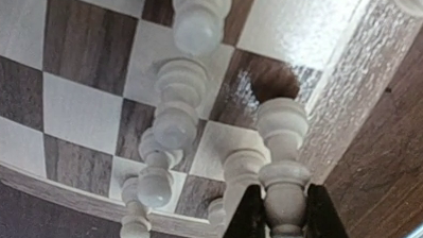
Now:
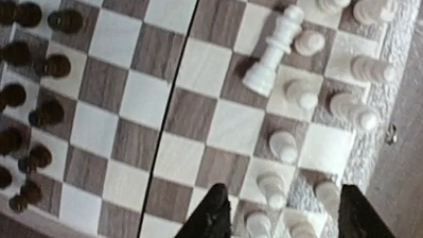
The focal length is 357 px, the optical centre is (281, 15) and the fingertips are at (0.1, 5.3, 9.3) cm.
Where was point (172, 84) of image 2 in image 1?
out of view
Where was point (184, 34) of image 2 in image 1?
out of view
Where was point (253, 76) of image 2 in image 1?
out of view
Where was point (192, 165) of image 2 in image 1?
[32, 28]
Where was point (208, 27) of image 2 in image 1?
out of view
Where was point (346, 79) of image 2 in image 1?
out of view
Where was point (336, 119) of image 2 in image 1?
out of view
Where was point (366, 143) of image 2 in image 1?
[391, 14]
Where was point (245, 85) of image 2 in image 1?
out of view
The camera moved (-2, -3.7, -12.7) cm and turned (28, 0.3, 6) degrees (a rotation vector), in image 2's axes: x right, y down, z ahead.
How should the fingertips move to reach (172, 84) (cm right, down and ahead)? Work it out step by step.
In image 1: out of view, so can't triangulate
Depth ~ 20.8 cm
Right of the camera ~ -6.7 cm
Down from the camera ~ 4.2 cm
From the fingertips = (right, down, depth) - fingertips = (-6.7, 4.2, 20.8) - (0.1, 5.3, 9.3) = (-6.8, -1.1, 11.5) cm
If I closed now, would that point be between the fingertips? no
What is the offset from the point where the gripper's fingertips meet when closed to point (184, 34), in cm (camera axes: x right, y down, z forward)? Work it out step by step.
In image 1: out of view, so can't triangulate
Depth ~ 21.1 cm
Right of the camera ~ -5.9 cm
Down from the camera ~ 1.1 cm
From the fingertips = (right, down, depth) - fingertips = (-5.9, 1.1, 21.1) - (0.1, 5.3, 9.3) = (-6.0, -4.2, 11.8) cm
If I closed now, would that point be between the fingertips? no
